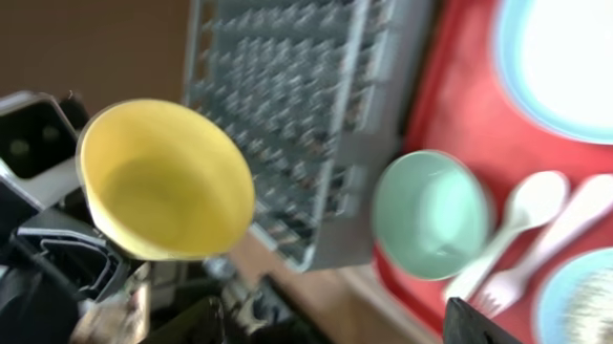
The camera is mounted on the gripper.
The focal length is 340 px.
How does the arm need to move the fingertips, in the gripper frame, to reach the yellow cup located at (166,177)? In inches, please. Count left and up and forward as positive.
3.4, 0.1, 3.6
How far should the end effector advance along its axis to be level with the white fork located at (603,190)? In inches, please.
5.9
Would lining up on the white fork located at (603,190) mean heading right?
Yes.
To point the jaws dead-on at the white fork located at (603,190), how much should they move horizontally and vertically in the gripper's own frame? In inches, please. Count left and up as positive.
-7.6, -1.2
